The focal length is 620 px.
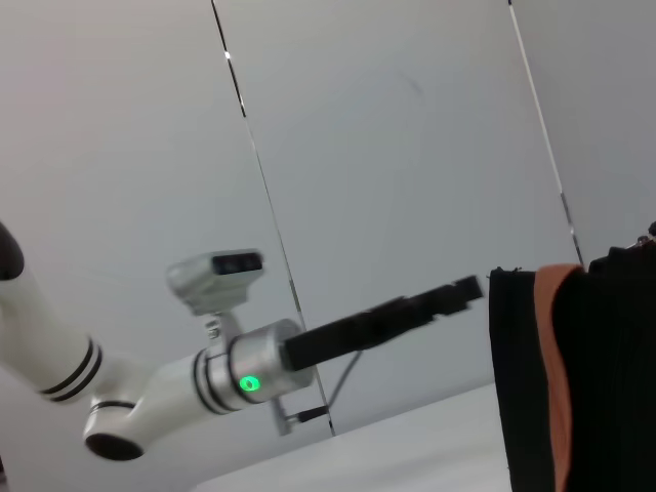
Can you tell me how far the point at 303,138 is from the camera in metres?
0.815

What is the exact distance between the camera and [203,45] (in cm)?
79.8

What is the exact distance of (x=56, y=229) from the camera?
2.536 feet

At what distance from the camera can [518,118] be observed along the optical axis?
848 millimetres

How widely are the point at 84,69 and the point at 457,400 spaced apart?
637 mm

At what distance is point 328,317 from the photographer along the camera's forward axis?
819 mm

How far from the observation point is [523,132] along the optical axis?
2.786 ft

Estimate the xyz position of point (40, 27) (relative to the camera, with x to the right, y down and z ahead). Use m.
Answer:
(-0.362, -0.271, 0.770)

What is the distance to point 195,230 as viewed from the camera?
0.797m

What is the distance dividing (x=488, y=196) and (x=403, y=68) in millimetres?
207

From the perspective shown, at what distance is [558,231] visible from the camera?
2.814ft

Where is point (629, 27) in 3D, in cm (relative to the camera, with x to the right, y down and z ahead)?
(32.7, -24.5, 69.6)

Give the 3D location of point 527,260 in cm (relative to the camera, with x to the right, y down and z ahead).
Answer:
(26.3, 1.9, 85.3)

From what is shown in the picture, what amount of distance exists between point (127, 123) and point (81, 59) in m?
0.094

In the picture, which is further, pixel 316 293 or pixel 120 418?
pixel 316 293

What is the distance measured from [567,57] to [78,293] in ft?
2.228

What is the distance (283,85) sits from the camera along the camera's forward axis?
2.661 ft

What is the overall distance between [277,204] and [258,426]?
289 millimetres

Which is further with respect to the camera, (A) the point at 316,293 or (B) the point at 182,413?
(A) the point at 316,293

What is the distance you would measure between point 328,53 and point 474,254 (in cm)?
33.1
